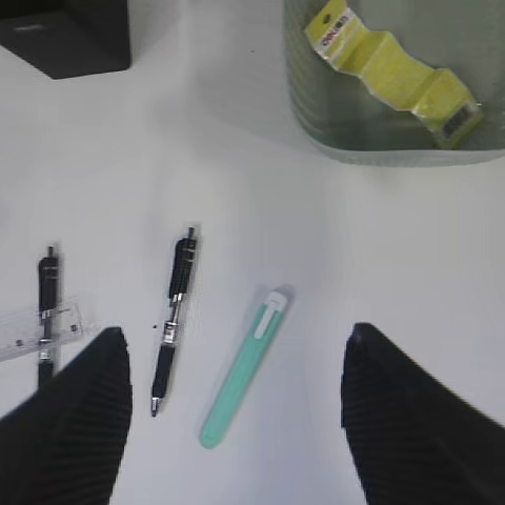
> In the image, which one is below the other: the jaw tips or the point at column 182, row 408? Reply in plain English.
The point at column 182, row 408 appears below the jaw tips in the image.
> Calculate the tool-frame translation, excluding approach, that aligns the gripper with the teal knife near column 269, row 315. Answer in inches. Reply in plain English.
The sideways and vertical offset from the gripper's axis to the teal knife near column 269, row 315 is 1.2 inches to the right and 5.4 inches down.
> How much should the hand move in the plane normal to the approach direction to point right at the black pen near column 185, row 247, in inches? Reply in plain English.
In the gripper's own frame, pointing the fingers straight at the black pen near column 185, row 247 calls for a shift of 1.2 inches to the left and 4.0 inches down.
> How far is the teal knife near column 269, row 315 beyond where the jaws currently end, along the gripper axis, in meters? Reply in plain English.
The gripper's remaining advance to be level with the teal knife near column 269, row 315 is 0.216 meters.
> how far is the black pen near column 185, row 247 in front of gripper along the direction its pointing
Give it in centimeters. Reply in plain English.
Only counting the approach direction, the black pen near column 185, row 247 is forward of the fingertip plane by 25.6 centimeters.
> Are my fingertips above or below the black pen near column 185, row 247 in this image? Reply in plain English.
In the image, the fingertips are below the black pen near column 185, row 247.
